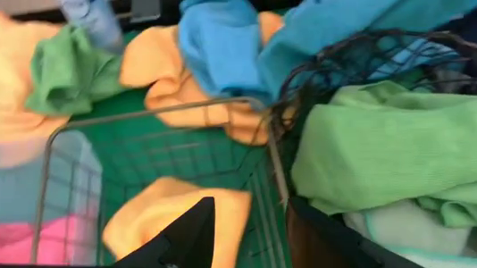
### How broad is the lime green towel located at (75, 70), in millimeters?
about 126 millimeters

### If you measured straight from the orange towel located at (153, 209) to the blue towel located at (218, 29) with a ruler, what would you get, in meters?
about 0.290 meters

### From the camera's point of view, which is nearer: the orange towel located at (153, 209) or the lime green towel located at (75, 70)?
the orange towel

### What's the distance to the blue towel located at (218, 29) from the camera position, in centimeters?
about 43.0 centimeters

